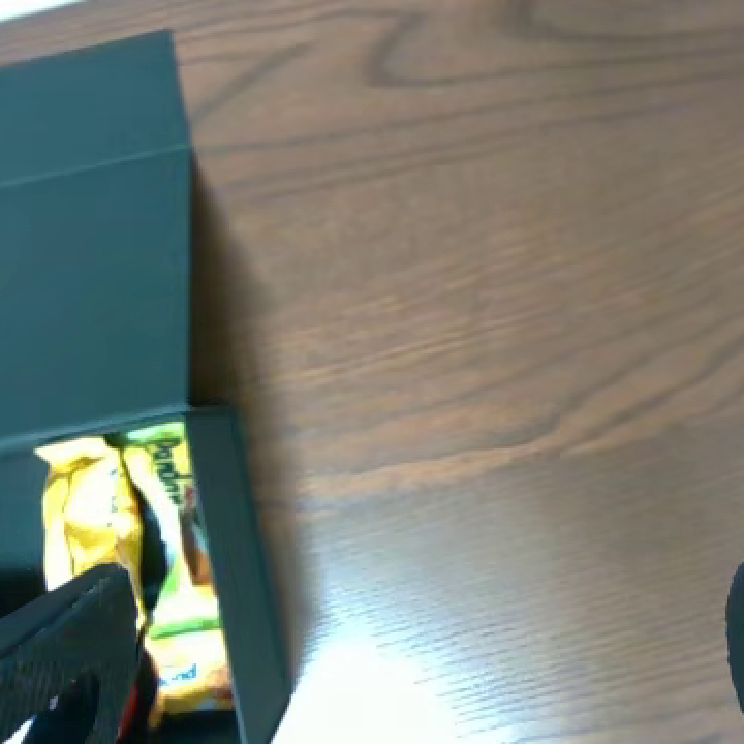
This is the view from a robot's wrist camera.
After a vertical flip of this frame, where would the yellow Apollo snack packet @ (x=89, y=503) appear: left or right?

Left

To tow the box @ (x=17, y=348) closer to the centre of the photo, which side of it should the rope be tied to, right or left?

Right

